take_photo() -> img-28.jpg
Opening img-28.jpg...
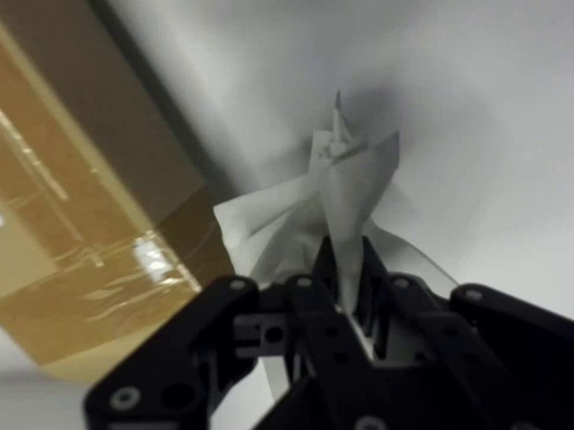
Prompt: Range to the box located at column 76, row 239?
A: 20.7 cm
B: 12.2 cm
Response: A

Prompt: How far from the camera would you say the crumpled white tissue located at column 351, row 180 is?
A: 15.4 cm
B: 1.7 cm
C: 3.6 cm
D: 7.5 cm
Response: A

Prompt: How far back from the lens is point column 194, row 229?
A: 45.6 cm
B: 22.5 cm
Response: B

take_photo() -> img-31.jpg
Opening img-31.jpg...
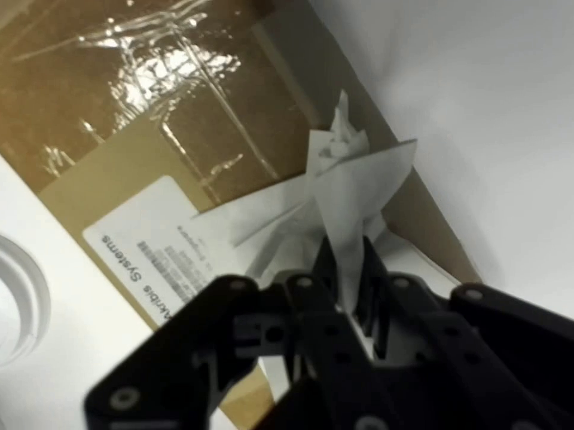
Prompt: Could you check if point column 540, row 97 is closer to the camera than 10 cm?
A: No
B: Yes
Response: A

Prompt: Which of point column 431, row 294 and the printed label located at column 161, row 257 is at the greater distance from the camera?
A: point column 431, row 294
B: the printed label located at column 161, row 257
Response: B

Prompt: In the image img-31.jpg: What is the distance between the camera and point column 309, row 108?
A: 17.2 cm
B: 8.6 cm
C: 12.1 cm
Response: A

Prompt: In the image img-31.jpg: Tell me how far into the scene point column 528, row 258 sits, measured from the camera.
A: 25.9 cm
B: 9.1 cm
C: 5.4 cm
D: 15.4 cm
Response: A

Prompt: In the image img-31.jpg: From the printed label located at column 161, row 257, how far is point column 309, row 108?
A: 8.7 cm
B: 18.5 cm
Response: A

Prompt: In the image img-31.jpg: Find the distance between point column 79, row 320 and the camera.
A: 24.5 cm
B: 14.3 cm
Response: A

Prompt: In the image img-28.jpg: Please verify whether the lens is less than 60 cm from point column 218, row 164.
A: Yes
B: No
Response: A

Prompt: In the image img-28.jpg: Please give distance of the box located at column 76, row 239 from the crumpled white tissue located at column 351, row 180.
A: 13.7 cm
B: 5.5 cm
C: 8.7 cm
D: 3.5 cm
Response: A

